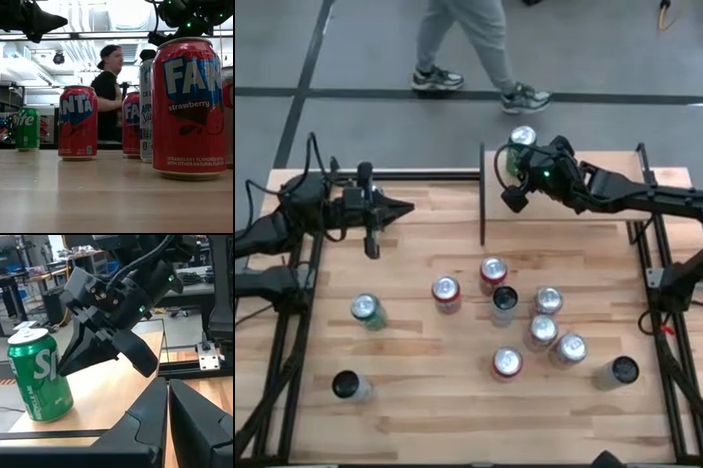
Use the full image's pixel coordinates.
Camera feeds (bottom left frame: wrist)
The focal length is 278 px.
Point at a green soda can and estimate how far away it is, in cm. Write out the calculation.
Position in the image: (40, 375)
Edges: (26, 330), (53, 419)
Size in pixels = √((53 - 26)² + (419 - 330)²) = 93 px
Actual size ≈ 12.9 cm
Depth = focal length × actual size / size in pixels = 278 × 12.9 / 93 = 38.6 cm
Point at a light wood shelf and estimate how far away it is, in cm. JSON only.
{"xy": [114, 386], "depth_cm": 45.6}
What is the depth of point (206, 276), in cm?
117.1
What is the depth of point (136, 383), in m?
0.454
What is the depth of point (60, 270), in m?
4.972
